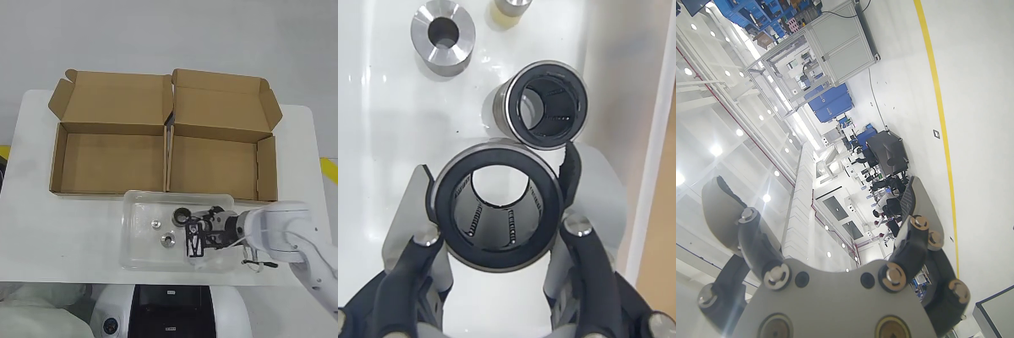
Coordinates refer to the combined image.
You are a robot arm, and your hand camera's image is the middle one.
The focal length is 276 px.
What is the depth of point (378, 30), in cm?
20.1
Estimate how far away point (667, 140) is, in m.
0.253
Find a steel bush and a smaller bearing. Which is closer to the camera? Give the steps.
Steel bush: pixel (443, 36), depth ≈ 16.4 cm
Smaller bearing: pixel (546, 110), depth ≈ 20.1 cm
Depths: 16.4 < 20.1
Closer: steel bush
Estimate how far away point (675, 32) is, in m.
0.134
